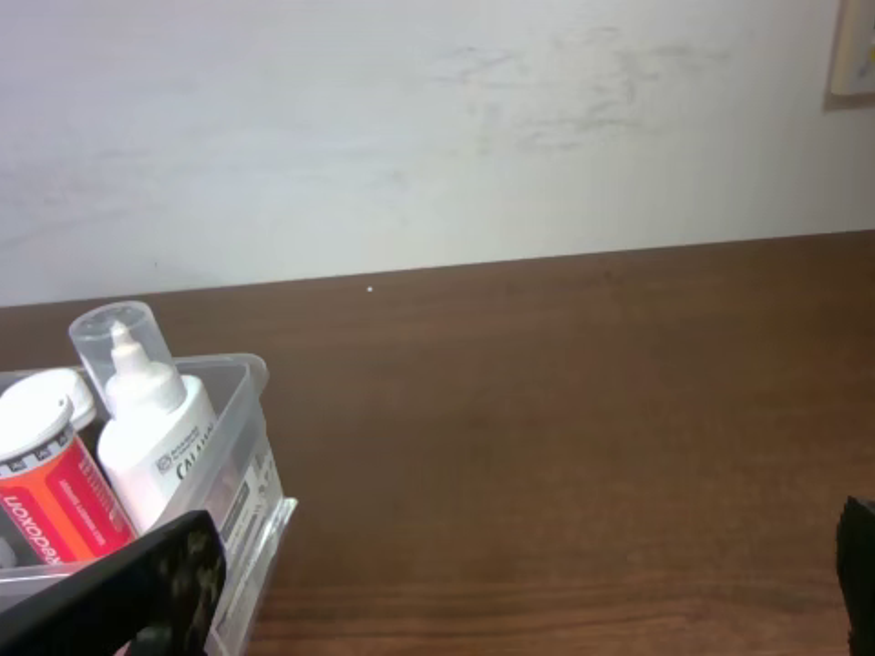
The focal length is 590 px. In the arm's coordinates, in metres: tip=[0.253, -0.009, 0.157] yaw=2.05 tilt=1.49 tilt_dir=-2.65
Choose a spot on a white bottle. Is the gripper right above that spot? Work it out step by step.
White bottle: pixel (155, 436)
Spot straight below the gripper: below the image
Gap right in the image ≈ -0.152 m
Gap up in the image ≈ 0.124 m
Image right, in the arm's axes = (cos(yaw), sin(yaw)) = (cos(2.05), sin(2.05)) = (-0.461, 0.887)
Image up, in the arm's axes = (-sin(yaw), cos(yaw)) = (-0.887, -0.461)
Move = gap right * image right + gap up * image up = -0.152 * (-0.461, 0.887) + 0.124 * (-0.887, -0.461) = (-0.040, -0.192) m
Target = tip + move = (0.253, -0.009) + (-0.040, -0.192) = (0.213, -0.201) m
Length of the move = sqrt((-0.040)^2 + (-0.192)^2) = 0.196 m
Lined up (within 0.02 m)? 0.196 >= 0.02, so no
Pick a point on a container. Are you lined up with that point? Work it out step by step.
Container: pixel (232, 374)
Spot straight below the gripper: below the image
Gap right in the image ≈ -0.141 m
Gap up in the image ≈ 0.173 m
Image right, in the arm's axes = (cos(yaw), sin(yaw)) = (cos(2.05), sin(2.05)) = (-0.461, 0.887)
Image up, in the arm's axes = (-sin(yaw), cos(yaw)) = (-0.887, -0.461)
Move = gap right * image right + gap up * image up = -0.141 * (-0.461, 0.887) + 0.173 * (-0.887, -0.461) = (-0.088, -0.205) m
Target = tip + move = (0.253, -0.009) + (-0.088, -0.205) = (0.165, -0.214) m
Length of the move = sqrt((-0.088)^2 + (-0.205)^2) = 0.223 m
Lined up (within 0.02 m)? 0.223 >= 0.02, so no
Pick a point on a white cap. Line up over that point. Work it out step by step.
White cap: pixel (143, 389)
Spot straight below the gripper: below the image
Gap right in the image ≈ -0.155 m
Gap up in the image ≈ 0.131 m
Image right, in the arm's axes = (cos(yaw), sin(yaw)) = (cos(2.05), sin(2.05)) = (-0.461, 0.887)
Image up, in the arm's axes = (-sin(yaw), cos(yaw)) = (-0.887, -0.461)
Move = gap right * image right + gap up * image up = -0.155 * (-0.461, 0.887) + 0.131 * (-0.887, -0.461) = (-0.045, -0.198) m
Target = tip + move = (0.253, -0.009) + (-0.045, -0.198) = (0.208, -0.207) m
Length of the move = sqrt((-0.045)^2 + (-0.198)^2) = 0.203 m
Lined up before moving (within 0.02 m)? 0.203 >= 0.02, so no
